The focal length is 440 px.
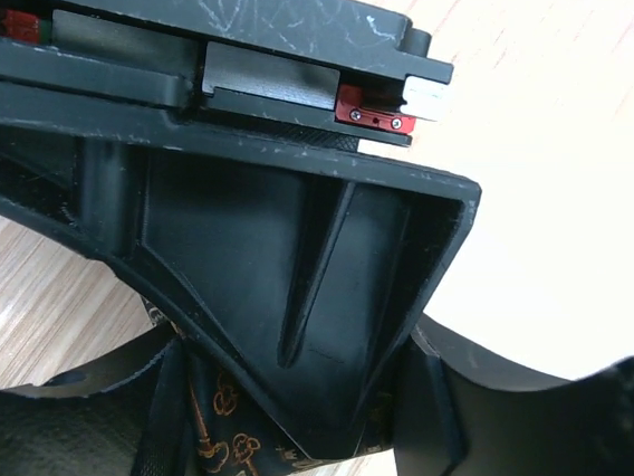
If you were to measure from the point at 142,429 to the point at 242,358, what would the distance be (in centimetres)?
2.7

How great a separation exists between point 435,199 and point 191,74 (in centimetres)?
5.0

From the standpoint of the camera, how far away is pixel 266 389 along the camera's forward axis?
3.87 inches

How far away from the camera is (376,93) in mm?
83

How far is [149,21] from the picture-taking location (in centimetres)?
6.3

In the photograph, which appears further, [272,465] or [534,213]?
[534,213]

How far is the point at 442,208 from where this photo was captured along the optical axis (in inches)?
3.36

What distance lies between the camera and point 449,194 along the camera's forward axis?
8.1 cm

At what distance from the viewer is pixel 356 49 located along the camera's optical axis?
0.242 ft

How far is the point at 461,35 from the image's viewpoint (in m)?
0.18

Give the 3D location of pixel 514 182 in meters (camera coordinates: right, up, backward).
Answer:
(0.081, 0.023, -0.180)

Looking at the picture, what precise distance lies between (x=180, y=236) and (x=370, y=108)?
0.144 ft

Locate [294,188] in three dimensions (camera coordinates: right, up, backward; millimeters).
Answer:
(-4, 10, -85)

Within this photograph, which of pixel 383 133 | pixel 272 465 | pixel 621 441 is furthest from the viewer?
pixel 272 465

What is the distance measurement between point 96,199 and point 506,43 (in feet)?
0.58

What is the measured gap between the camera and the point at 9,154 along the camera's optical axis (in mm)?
71

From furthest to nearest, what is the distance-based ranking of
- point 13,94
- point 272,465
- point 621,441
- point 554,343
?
point 554,343 → point 272,465 → point 13,94 → point 621,441

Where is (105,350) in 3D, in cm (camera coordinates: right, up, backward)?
(-7.2, -3.8, -14.7)

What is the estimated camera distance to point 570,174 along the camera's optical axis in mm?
185

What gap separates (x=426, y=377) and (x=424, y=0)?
154mm

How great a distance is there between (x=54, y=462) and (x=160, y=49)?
0.06 metres

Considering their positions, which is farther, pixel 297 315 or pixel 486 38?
pixel 486 38

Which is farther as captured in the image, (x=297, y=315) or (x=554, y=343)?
(x=554, y=343)
